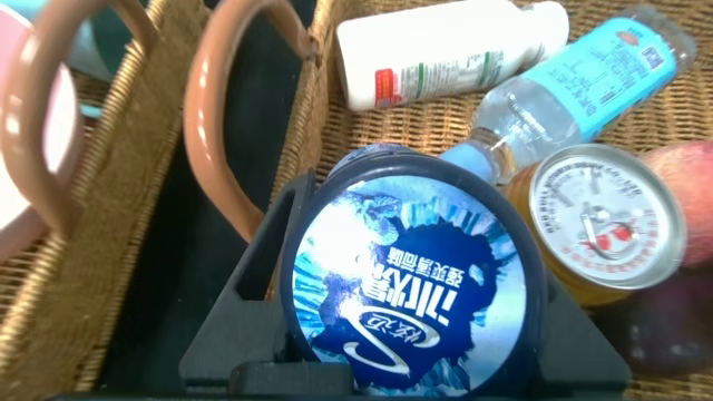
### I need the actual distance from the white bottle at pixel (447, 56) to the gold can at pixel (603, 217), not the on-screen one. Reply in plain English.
Measured point to point, the white bottle at pixel (447, 56) and the gold can at pixel (603, 217) are 13.2 centimeters apart.

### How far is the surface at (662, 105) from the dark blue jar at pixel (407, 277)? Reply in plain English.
In the real scene, the surface at (662, 105) and the dark blue jar at pixel (407, 277) are separated by 31.2 centimeters, point to point.

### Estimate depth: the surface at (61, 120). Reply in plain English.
The estimated depth of the surface at (61, 120) from the camera is 16.4 centimeters.

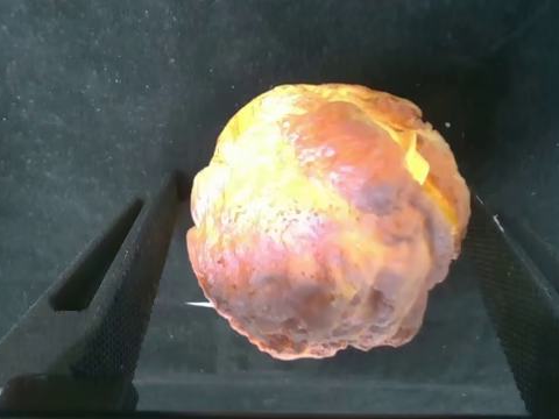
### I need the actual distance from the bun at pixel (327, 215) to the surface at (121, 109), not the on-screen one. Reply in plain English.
Measured point to point, the bun at pixel (327, 215) and the surface at (121, 109) are 7.1 centimeters apart.

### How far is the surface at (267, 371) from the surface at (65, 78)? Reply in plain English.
In the real scene, the surface at (267, 371) and the surface at (65, 78) are separated by 15.7 centimeters, point to point.

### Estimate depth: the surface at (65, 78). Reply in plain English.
The estimated depth of the surface at (65, 78) from the camera is 10.3 centimeters.

